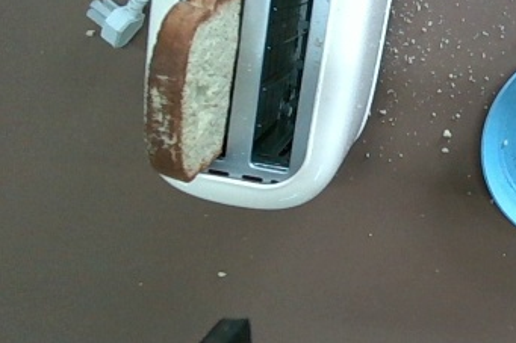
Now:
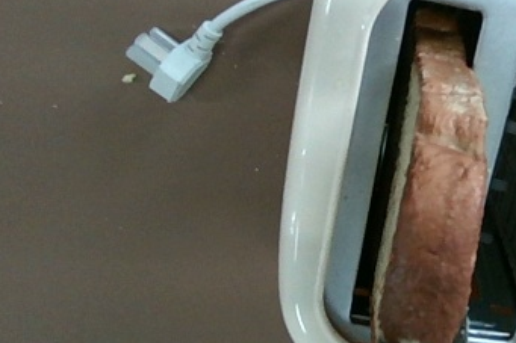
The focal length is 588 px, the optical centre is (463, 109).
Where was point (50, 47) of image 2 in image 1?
[39, 11]
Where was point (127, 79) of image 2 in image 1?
[89, 33]
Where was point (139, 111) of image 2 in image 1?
[97, 55]
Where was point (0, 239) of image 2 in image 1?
[4, 147]
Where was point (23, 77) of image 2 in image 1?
[21, 32]
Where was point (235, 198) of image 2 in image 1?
hidden
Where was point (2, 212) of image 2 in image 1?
[5, 127]
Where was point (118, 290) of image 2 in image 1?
[83, 188]
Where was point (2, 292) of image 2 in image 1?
[4, 186]
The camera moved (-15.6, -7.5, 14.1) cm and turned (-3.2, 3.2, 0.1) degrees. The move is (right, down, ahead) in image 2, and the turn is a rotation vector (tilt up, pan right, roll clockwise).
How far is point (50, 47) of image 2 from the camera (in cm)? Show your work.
In image 1: (39, 11)
Lens distortion: too large to triangulate
Depth by eye ~ 33.5 cm
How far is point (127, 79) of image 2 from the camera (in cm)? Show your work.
In image 1: (89, 33)
Lens distortion: small
Corrected for the turn = (89, 33) rotated by (3.2, -3.2, -0.1) degrees = (37, -4)
Shift in x = 37 - 127 = -90 px
Pixels from centre = 37 - 463 = -426 px
Depth = (focal length * move right - pixels from centre * move ahead) / shift = (588 * (-15.6) - (-426) * 14.1) / (-90) = (-9172.8 - (-6006.6)) / (-90) = -3166.2 / (-90) = 35.2 cm
